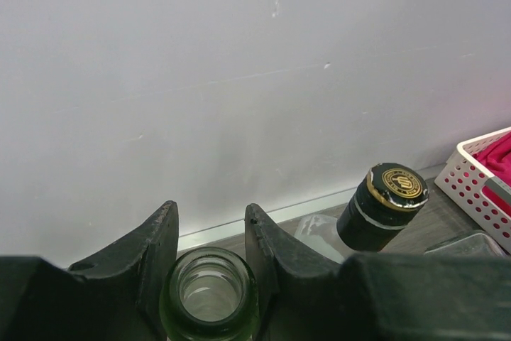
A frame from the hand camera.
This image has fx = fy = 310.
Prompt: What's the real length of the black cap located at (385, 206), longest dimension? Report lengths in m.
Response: approximately 0.054 m

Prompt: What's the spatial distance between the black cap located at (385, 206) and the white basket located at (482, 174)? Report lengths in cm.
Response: approximately 40.9 cm

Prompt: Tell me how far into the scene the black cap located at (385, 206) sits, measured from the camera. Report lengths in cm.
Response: approximately 14.4 cm

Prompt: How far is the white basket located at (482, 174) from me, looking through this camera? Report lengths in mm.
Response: approximately 426 mm

